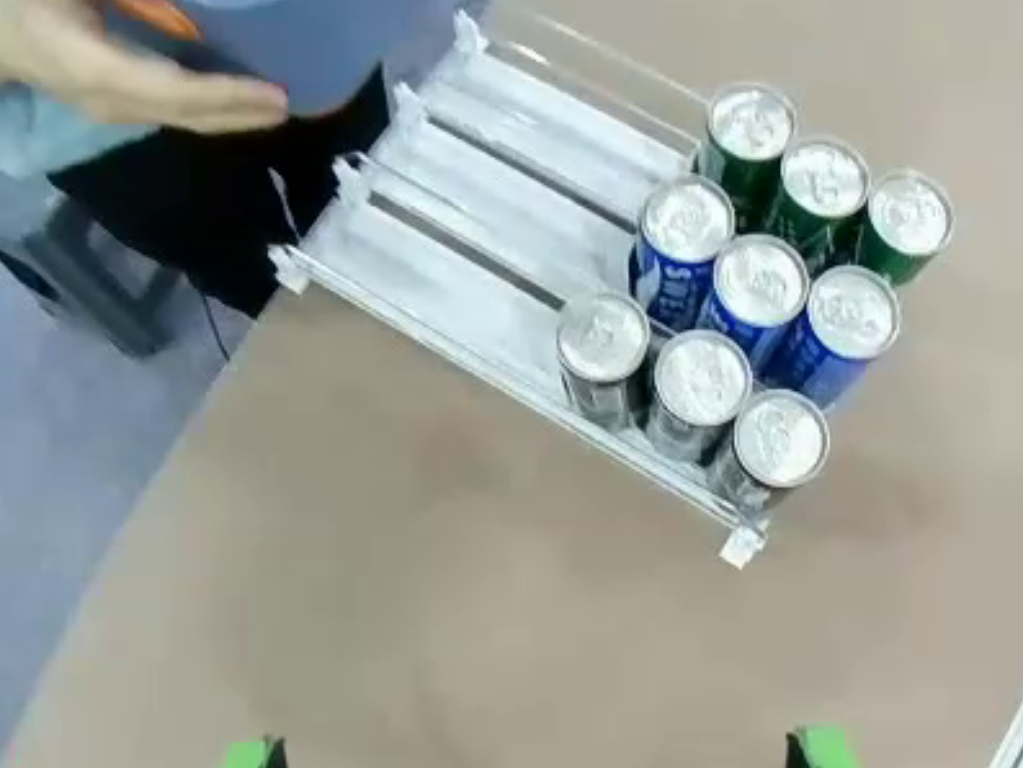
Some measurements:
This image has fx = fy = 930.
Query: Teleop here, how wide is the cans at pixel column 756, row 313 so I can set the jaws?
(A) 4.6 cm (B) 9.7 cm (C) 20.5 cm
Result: (A) 4.6 cm
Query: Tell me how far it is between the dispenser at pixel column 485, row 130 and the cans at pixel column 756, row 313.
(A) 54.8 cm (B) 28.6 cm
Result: (B) 28.6 cm
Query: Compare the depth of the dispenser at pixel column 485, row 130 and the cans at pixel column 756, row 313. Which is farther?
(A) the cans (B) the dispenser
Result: (B) the dispenser
